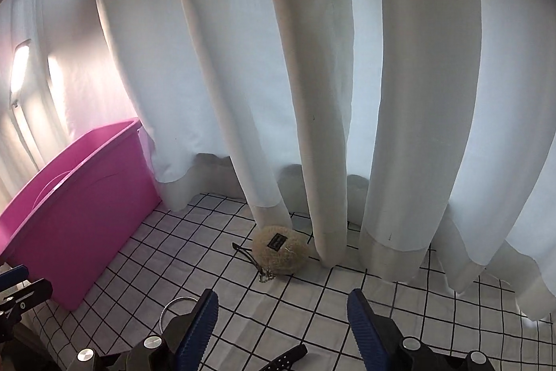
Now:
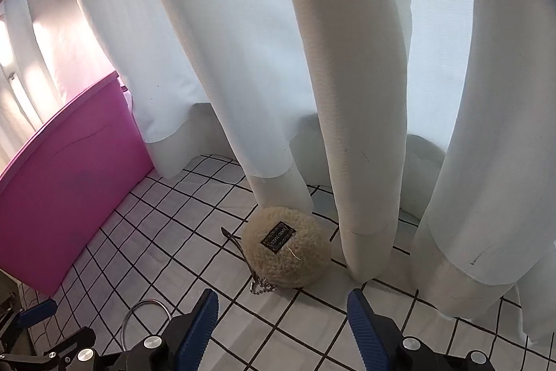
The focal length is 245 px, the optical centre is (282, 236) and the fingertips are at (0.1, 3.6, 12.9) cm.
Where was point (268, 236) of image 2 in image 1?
[271, 241]
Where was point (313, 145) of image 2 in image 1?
[291, 185]
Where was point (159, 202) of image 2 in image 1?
[173, 229]
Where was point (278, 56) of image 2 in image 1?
[269, 126]
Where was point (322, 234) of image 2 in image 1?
[303, 240]
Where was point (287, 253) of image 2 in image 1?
[284, 250]
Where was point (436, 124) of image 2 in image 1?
[366, 166]
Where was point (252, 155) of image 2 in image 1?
[259, 191]
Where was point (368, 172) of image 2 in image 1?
[329, 198]
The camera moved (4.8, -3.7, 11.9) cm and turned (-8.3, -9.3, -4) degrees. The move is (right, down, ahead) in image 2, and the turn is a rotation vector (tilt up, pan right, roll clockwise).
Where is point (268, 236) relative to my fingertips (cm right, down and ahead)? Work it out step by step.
In image 1: (271, 241)
Lens distortion: small
Without the rotation = (271, 241) rotated by (8.3, 9.3, 4) degrees = (312, 206)
Parallax in x = 312 − 268 = 44 px
Pixels from centre = 312 − 282 = 30 px
Depth = (focal length × move right − pixels from centre × move ahead) / parallax = (245 × 4.8 − 30 × 11.9) / 44 = (1176 − 357) / 44 = 819 / 44 = 18.6 cm
Right of the camera = (x − centre x) × depth / focal length = (268 − 282) × 18.6 / 245 = -1.1 cm
Down from the camera = (y − centre y) × depth / focal length = (236 − 236) × 18.6 / 245 = 0.0 cm
Offset = (right, down, depth) − fingertips = (-1.1, 0.0, 18.6) − (0.1, 3.6, 12.9) = (-1.2, -3.6, 5.7) cm
Between the fingers? no
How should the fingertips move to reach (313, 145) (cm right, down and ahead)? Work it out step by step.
In image 1: (291, 185)
Lens distortion: too large to triangulate
Depth ≈ 23.8 cm
Right of the camera ≈ 3.3 cm
Down from the camera ≈ -9.3 cm
Offset = (right, down, depth) − fingertips = (3.3, -9.3, 23.8) − (0.1, 3.6, 12.9) = (3.2, -12.9, 10.9) cm
Between the fingers? no
